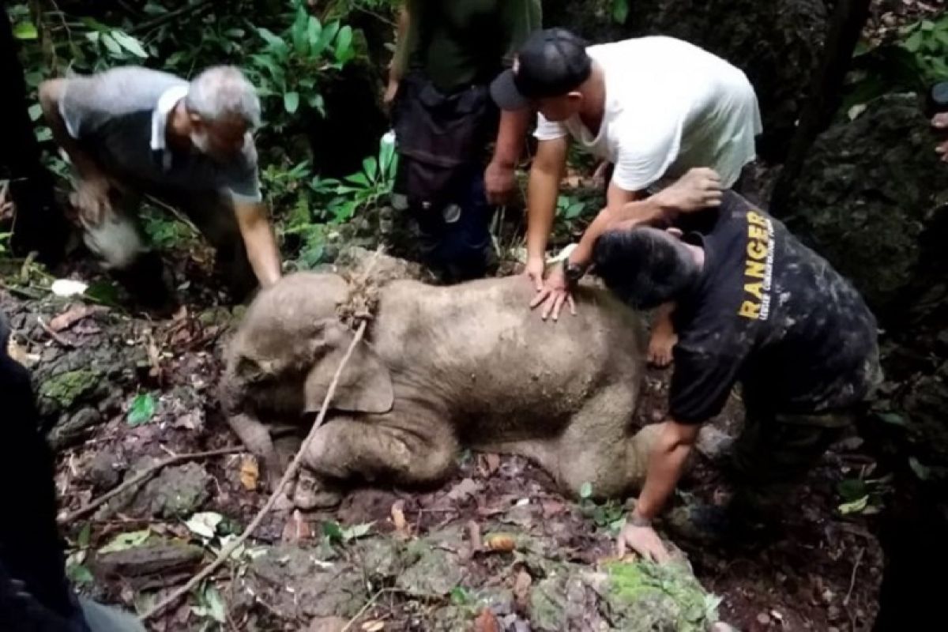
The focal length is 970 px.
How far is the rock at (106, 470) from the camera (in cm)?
382.0
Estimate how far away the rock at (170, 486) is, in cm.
372.9
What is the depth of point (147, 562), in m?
3.391
